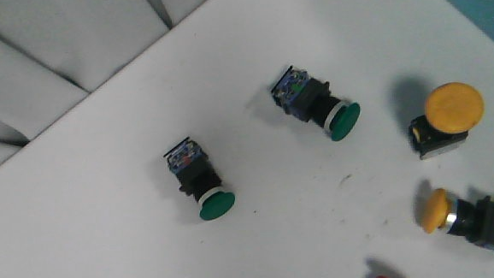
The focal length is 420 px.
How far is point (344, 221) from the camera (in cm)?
37.7
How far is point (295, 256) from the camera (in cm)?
38.1
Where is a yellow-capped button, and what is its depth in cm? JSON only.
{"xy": [455, 106], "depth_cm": 30.3}
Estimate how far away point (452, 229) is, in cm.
33.3
